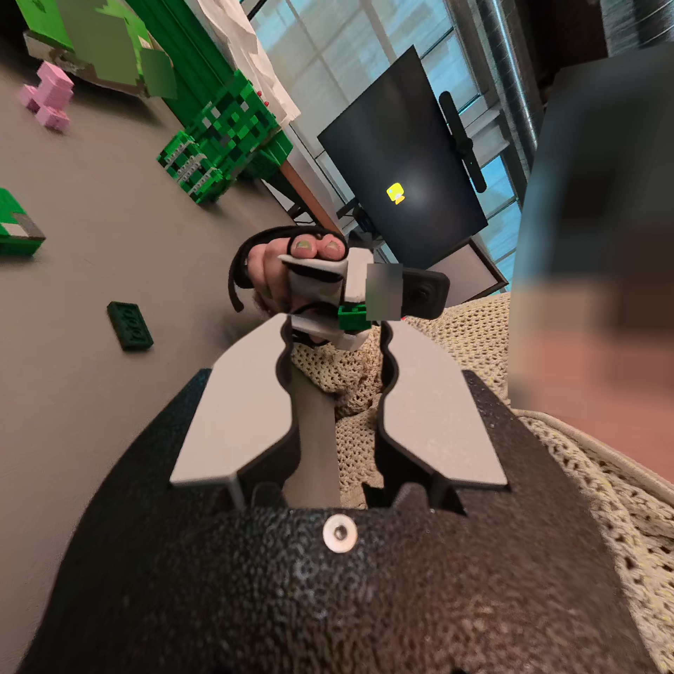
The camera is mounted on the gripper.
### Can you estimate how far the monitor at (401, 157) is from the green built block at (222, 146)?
2.71 m

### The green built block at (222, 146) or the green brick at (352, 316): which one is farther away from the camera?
The green built block

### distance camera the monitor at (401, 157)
2.56 m

